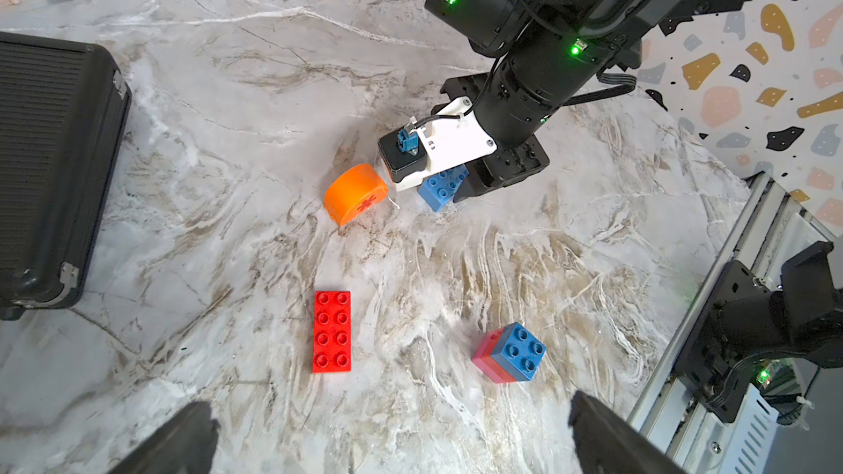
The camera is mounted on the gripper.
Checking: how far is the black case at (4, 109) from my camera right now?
Around 10.8 inches.
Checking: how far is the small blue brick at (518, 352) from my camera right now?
Around 11.7 inches.
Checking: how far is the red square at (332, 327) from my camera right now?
Around 12.3 inches.
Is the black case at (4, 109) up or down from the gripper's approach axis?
Up.
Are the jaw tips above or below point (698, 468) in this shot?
Above.
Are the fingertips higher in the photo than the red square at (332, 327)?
No.
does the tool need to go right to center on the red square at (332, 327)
No.
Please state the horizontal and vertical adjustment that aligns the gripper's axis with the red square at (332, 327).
2.1 inches left, then 5.4 inches down.
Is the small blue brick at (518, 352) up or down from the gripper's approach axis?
Down.
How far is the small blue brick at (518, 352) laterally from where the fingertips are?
4.0 inches right.
